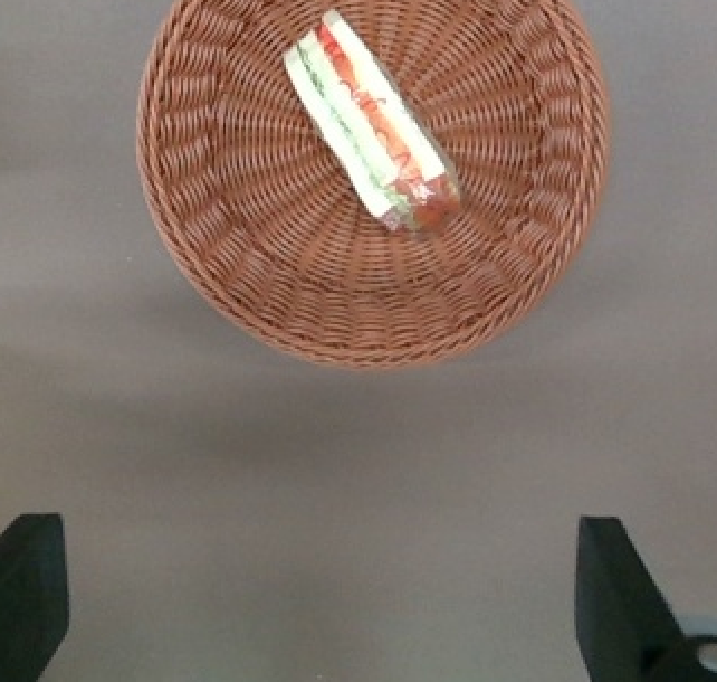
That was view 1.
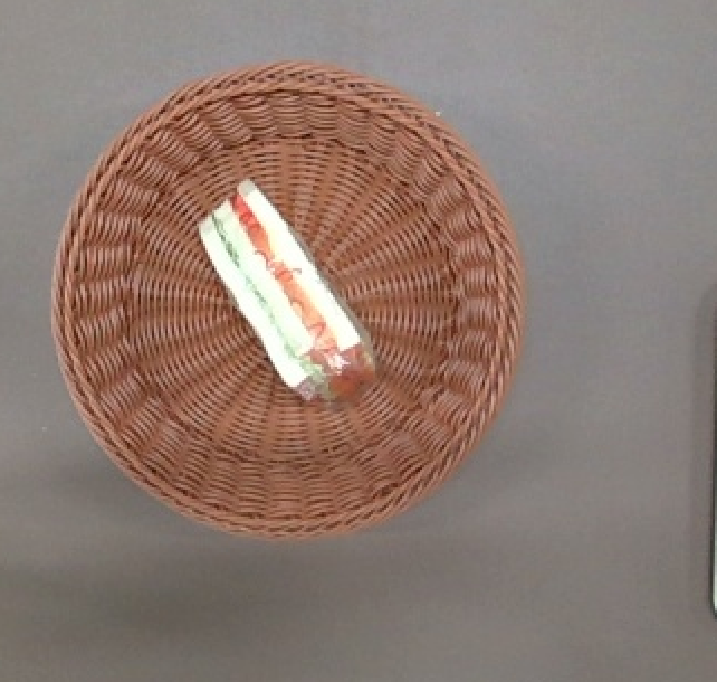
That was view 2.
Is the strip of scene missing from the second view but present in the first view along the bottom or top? Bottom
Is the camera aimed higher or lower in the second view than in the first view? Higher
